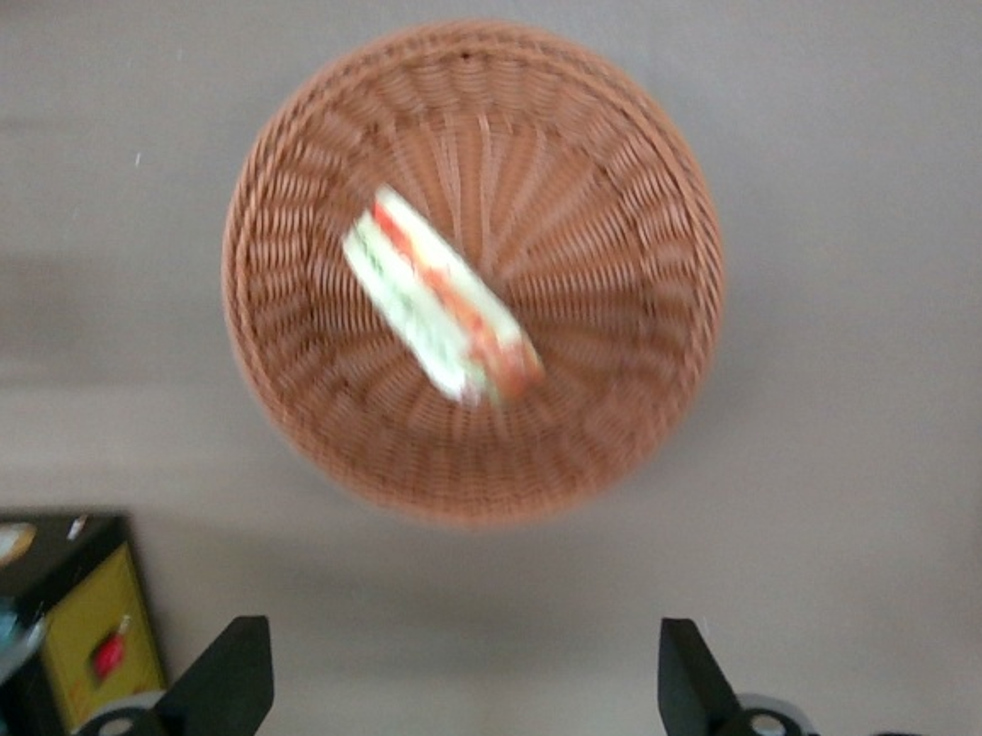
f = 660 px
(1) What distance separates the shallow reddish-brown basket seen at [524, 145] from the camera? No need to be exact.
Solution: The depth is 0.40 metres.
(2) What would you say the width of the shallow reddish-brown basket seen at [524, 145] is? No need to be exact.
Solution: I'd say 0.29 metres.
